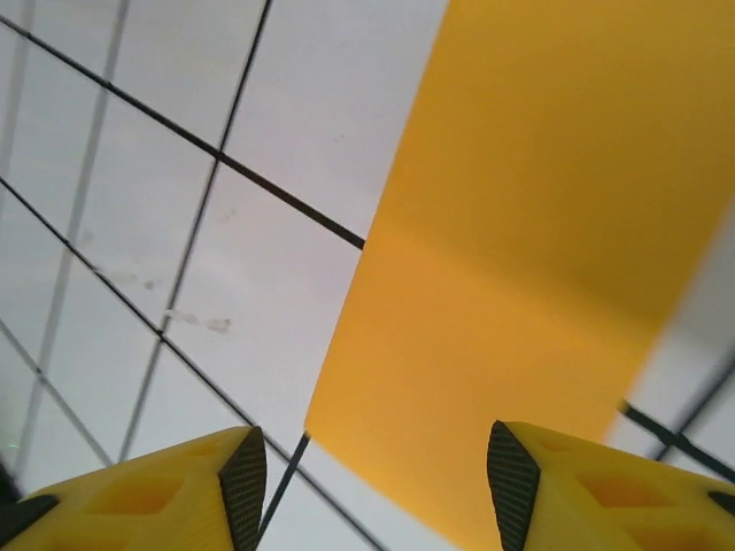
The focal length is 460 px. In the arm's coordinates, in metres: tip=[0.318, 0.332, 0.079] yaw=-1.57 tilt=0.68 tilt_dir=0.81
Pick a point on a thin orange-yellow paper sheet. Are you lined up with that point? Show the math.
Thin orange-yellow paper sheet: pixel (559, 188)
Spot straight below the gripper: (478, 379)
Gap right in the picture ≈ 0.027 m
Gap up in the picture ≈ 0.060 m
Picture right, in the arm's axes = (cos(yaw), sin(yaw)) = (cos(-1.57), sin(-1.57)) = (0.001, -1.000)
Picture up, in the arm's axes = (-sin(yaw), cos(yaw)) = (1.000, 0.001)
Move = gap right × picture right + gap up × picture up = 0.027 × (0.001, -1.000) + 0.060 × (1.000, 0.001) = (0.060, -0.027) m
Target = tip + move = (0.318, 0.332) + (0.060, -0.027) = (0.378, 0.305) m
Length of the move = √(0.060² + (-0.027)²) = 0.066 m
Lined up (within 0.02 m)? 0.066 ≥ 0.02, so no
